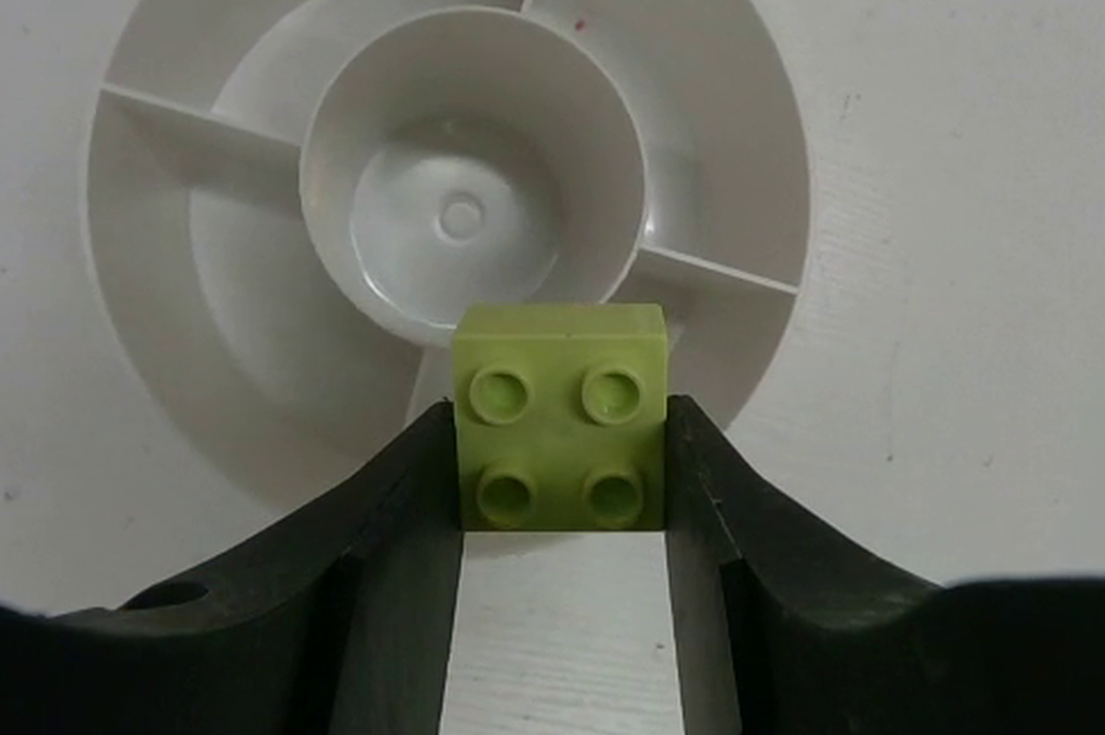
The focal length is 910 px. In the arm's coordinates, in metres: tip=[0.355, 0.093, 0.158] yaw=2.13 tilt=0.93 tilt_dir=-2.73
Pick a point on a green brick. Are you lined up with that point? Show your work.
Green brick: pixel (560, 382)
Where the gripper would land, going straight down: (566, 419)
Offset right in the image ≈ -0.004 m
Offset up in the image ≈ 0.007 m
Image right, in the arm's axes = (cos(yaw), sin(yaw)) = (cos(2.13), sin(2.13)) = (-0.531, 0.848)
Image up, in the arm's axes = (-sin(yaw), cos(yaw)) = (-0.848, -0.531)
Move = offset right * image right + offset up * image up = -0.004 * (-0.531, 0.848) + 0.007 * (-0.848, -0.531) = (-0.004, -0.007) m
Target = tip + move = (0.355, 0.093) + (-0.004, -0.007) = (0.351, 0.086) m
Distance to move = sqrt((-0.004)^2 + (-0.007)^2) = 0.008 m
Lined up (within 0.02 m)? 0.008 < 0.02, so yes
